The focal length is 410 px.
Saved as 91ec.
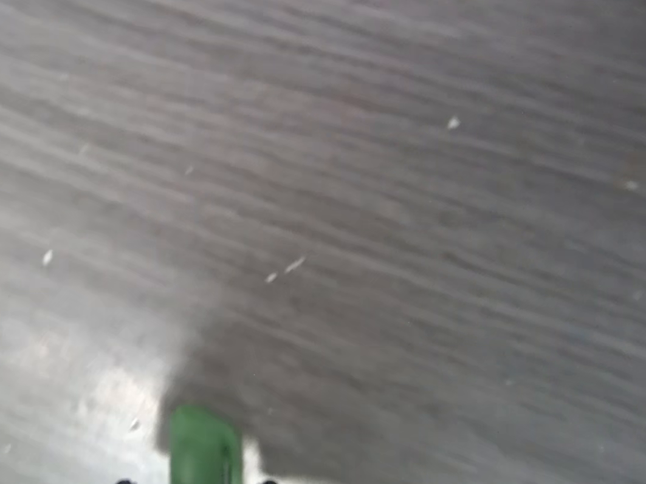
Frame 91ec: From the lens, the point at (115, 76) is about 8.3 cm away.
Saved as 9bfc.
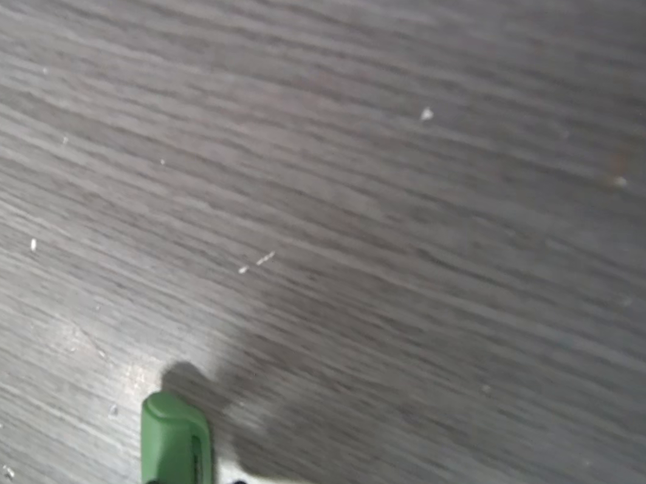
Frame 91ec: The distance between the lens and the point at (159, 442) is 9.7 cm.
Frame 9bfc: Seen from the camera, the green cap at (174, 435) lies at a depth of 9.0 cm.
